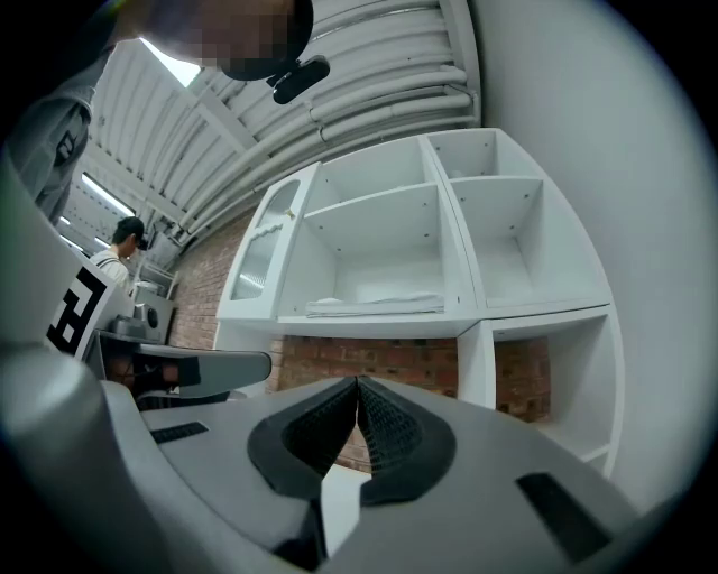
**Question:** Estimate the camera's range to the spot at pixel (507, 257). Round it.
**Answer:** about 45 centimeters

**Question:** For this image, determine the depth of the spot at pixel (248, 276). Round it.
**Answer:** about 47 centimeters

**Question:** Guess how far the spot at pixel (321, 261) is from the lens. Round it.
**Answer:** about 57 centimeters

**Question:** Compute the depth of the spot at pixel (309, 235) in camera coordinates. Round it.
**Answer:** about 51 centimeters

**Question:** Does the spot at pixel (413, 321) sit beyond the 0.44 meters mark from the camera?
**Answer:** no

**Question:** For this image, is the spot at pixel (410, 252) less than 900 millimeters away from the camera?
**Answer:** yes

